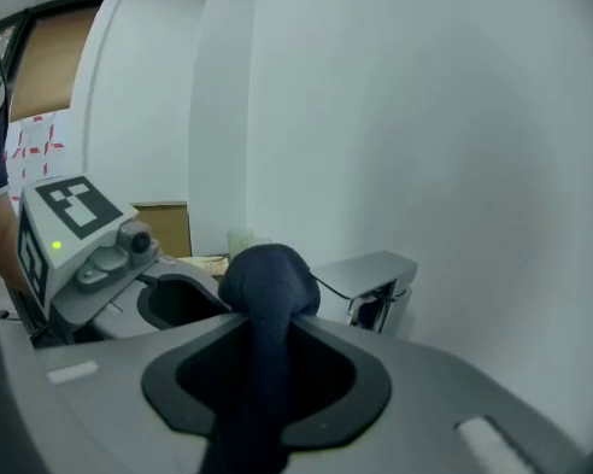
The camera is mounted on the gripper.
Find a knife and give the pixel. no knife in this image
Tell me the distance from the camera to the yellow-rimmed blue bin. no yellow-rimmed blue bin in view
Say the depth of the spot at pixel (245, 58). 17.8 inches
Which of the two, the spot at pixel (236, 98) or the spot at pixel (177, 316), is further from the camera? the spot at pixel (236, 98)
